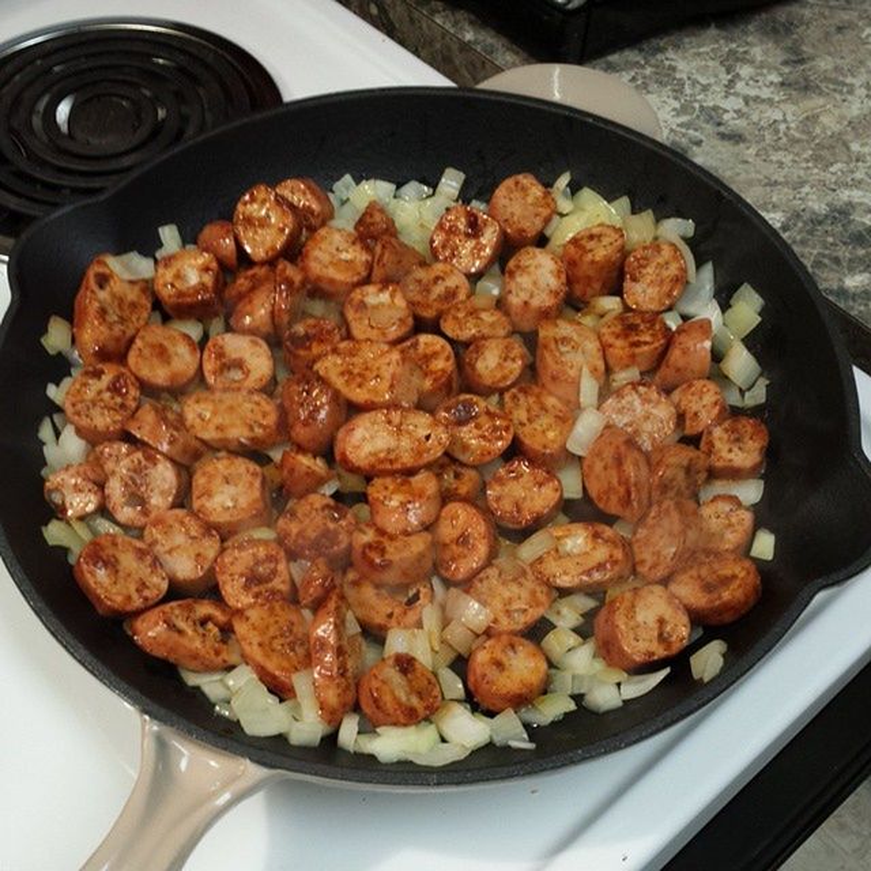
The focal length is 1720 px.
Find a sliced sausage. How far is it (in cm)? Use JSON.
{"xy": [188, 634], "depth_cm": 56.5}
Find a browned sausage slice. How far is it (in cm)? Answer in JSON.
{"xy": [120, 574], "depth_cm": 57.6}
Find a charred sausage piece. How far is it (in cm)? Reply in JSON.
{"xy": [332, 659], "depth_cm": 54.8}
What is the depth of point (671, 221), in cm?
68.6
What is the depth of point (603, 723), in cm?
56.2
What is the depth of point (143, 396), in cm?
64.1
